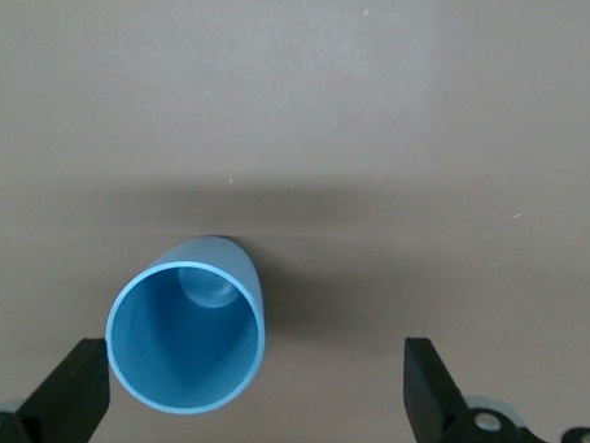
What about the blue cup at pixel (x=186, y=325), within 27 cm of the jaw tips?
yes
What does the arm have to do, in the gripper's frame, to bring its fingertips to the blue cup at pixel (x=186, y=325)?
5.9 cm to the left / 6.3 cm down / 16.5 cm forward
